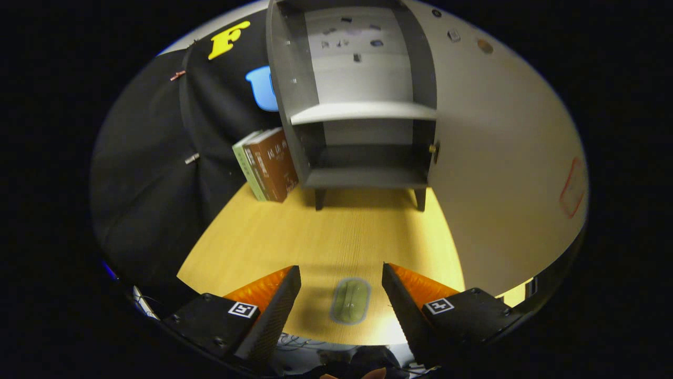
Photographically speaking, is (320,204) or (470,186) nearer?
(470,186)

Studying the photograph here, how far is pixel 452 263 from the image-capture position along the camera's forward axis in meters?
0.326

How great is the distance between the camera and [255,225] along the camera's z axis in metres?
0.530

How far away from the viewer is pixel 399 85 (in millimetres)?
457

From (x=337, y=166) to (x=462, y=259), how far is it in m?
0.458

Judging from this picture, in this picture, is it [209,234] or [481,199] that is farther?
[209,234]

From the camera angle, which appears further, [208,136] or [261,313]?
[208,136]

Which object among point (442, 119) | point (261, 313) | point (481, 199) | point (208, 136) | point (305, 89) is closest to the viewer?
point (261, 313)

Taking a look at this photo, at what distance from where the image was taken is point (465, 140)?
0.206 metres

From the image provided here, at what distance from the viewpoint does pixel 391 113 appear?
0.314 m

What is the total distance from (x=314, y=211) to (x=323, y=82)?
20.93 inches

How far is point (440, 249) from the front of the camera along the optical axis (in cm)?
36.7

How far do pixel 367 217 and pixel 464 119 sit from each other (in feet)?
1.285

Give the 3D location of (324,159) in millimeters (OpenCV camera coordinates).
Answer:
(-58, -152, 600)

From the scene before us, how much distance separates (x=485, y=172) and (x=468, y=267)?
163 mm

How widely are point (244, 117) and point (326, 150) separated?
0.473m

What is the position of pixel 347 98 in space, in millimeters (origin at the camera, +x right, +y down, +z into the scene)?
(23, -404, 529)

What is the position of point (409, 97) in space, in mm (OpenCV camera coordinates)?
(246, -406, 482)

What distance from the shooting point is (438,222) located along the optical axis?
0.439 meters

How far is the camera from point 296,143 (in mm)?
407

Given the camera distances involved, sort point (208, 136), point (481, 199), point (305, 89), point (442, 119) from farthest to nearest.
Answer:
point (208, 136), point (305, 89), point (442, 119), point (481, 199)

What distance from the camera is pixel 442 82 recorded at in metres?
0.214

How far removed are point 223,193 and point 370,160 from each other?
2.956 feet
